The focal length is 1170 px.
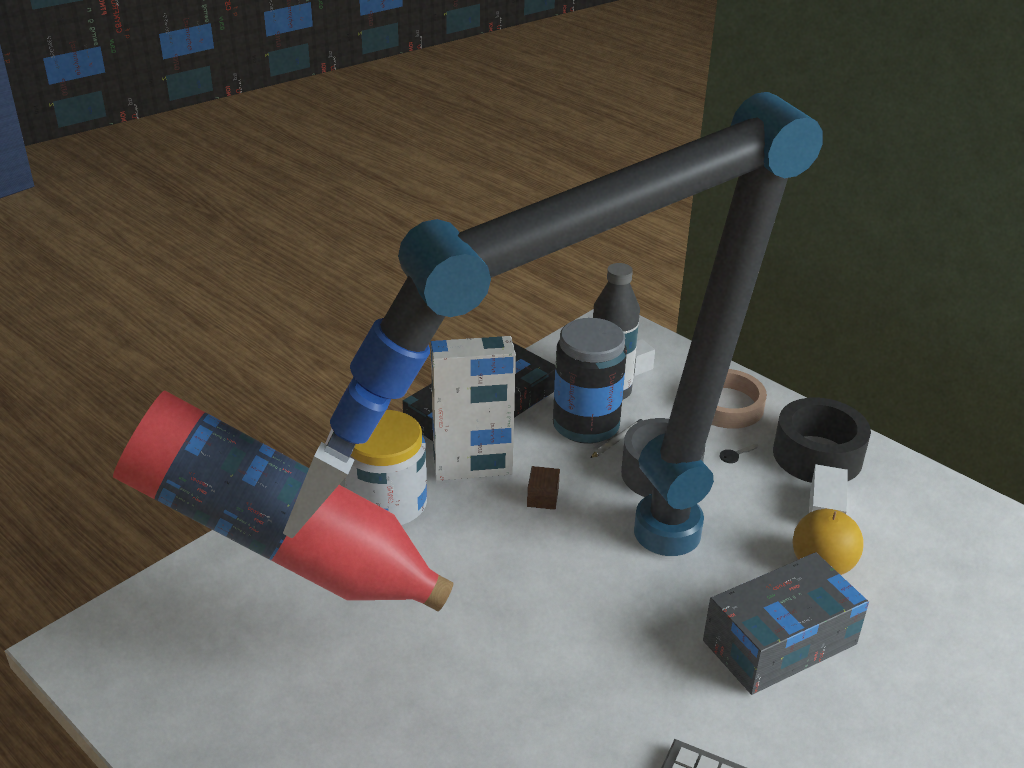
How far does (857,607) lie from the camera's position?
1127 mm

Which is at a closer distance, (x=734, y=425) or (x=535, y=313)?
(x=734, y=425)

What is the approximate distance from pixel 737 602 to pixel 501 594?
24.4 centimetres

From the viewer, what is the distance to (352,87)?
13.851ft

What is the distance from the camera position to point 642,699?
110.9cm

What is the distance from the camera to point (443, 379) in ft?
4.175

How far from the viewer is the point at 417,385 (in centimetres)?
276.4

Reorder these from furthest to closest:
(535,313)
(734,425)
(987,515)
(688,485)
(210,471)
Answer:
(535,313)
(734,425)
(987,515)
(688,485)
(210,471)

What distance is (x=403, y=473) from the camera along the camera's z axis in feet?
4.090

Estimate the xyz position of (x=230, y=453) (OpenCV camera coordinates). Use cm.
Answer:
(-24.3, 6.0, 101.4)

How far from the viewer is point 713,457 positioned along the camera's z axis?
1.401 metres

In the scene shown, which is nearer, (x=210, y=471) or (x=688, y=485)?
(x=210, y=471)

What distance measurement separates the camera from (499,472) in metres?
1.363

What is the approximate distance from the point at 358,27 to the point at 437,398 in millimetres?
3356

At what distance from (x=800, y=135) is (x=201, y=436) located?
57.8cm

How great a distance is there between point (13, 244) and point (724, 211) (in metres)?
2.294

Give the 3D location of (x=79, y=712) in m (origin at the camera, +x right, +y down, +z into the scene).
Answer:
(-0.400, 0.304, 1.083)
